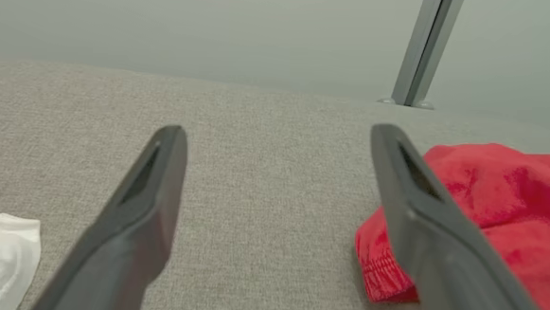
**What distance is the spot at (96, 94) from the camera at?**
389 mm.

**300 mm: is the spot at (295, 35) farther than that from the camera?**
Yes.

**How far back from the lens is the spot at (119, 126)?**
348 mm.

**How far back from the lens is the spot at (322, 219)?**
293 mm.

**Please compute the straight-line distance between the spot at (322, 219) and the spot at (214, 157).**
90 mm.

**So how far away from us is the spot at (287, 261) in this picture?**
262 mm.

